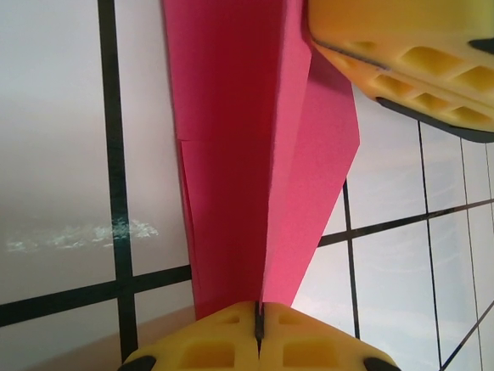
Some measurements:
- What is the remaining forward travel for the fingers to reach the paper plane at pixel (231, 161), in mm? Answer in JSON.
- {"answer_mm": 22}
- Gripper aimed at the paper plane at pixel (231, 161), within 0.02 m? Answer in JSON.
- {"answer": false}
